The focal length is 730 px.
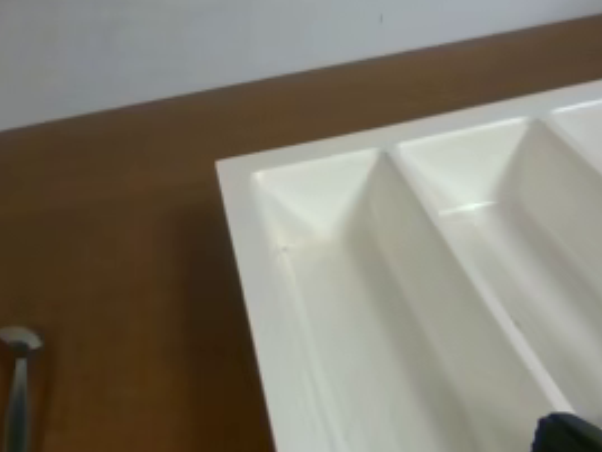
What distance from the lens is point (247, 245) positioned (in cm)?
35.4

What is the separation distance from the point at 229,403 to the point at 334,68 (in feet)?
1.20

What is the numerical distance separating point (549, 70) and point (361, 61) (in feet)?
0.48

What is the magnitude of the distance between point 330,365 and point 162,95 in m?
0.34

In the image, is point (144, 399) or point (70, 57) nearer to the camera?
point (144, 399)

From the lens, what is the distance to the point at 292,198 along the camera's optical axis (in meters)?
0.41

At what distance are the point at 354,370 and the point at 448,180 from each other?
13.6cm

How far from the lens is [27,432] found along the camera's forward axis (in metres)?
0.32

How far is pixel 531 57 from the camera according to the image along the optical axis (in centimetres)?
58.6

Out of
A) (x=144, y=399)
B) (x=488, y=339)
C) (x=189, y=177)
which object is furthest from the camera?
(x=189, y=177)

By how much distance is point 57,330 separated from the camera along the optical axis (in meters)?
0.38

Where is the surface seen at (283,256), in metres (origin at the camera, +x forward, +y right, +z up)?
(0.415, -0.012, -0.017)

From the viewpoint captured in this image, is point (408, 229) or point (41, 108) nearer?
point (408, 229)

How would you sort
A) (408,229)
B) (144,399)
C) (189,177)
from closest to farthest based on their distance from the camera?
(144,399) → (408,229) → (189,177)

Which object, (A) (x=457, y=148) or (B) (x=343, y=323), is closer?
(B) (x=343, y=323)

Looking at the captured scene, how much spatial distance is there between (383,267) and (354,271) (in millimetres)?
15

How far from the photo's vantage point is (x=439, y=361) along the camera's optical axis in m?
0.34

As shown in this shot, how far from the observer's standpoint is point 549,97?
0.42 m

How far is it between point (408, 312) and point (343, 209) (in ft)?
0.25

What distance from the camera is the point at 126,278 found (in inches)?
16.19

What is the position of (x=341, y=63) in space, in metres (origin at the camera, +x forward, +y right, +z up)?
(0.622, 0.032, 0.137)

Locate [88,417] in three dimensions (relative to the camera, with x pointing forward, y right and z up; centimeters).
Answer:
(32.7, -9.8, -8.8)

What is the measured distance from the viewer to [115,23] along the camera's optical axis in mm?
570
